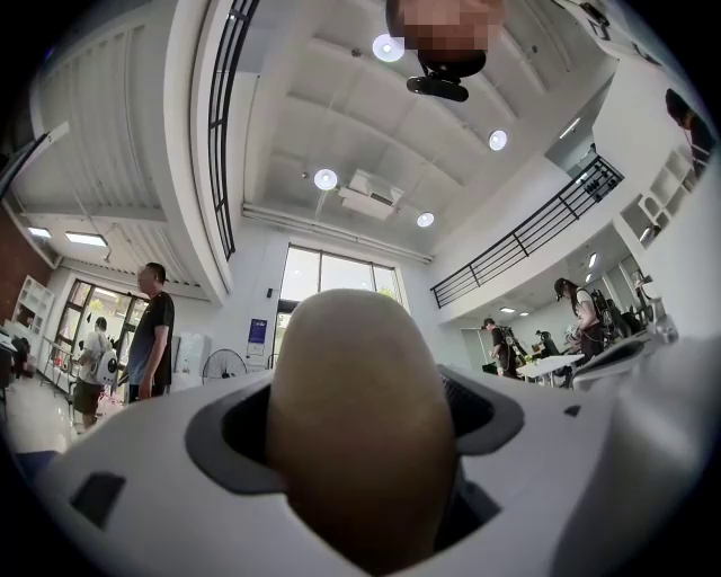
Between the spot at pixel (264, 365) and the spot at pixel (472, 256), the lens is nearest to the spot at pixel (264, 365).
The 3D distance between the spot at pixel (312, 212) and the spot at pixel (249, 167) comes to 1.79 meters.
The range from the camera to the spot at pixel (437, 347) is 3.88 meters.
Relative to the camera, the spot at pixel (249, 167) sits at a depth of 2.39 meters.
Between the spot at pixel (312, 212) and the spot at pixel (384, 253), the greater distance from the camera belongs to the spot at pixel (384, 253).
The camera sees the spot at pixel (438, 271) at a depth of 4.71 meters.
